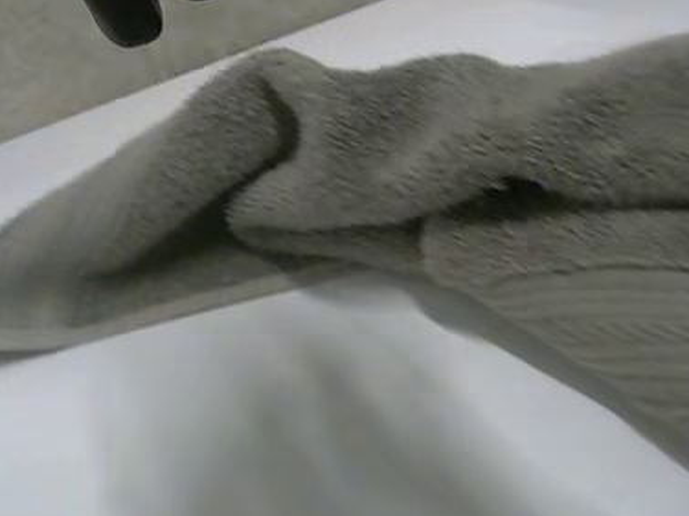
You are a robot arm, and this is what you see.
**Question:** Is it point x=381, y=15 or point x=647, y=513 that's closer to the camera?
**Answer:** Should be point x=647, y=513.

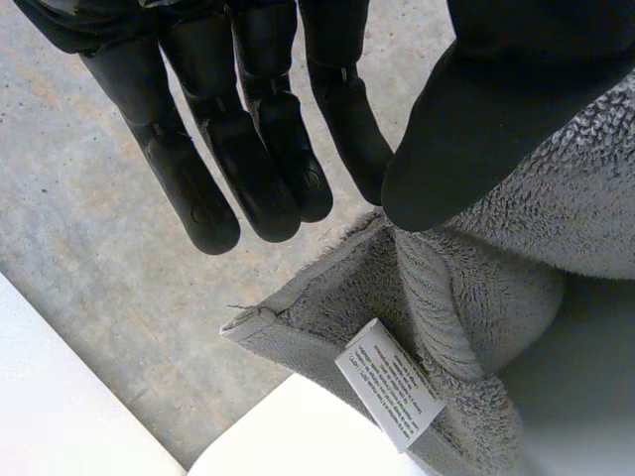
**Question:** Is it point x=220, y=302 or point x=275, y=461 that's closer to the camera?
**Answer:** Should be point x=275, y=461.

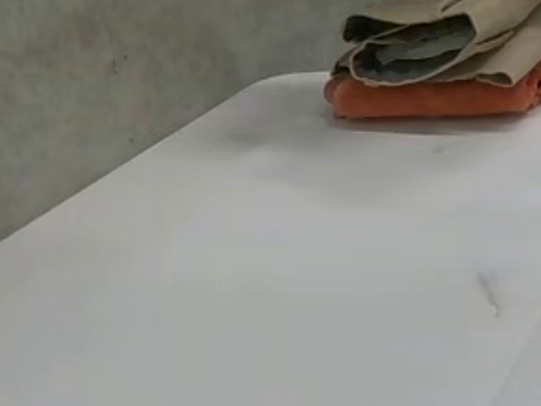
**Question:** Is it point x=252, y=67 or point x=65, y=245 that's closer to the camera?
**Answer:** Should be point x=65, y=245.

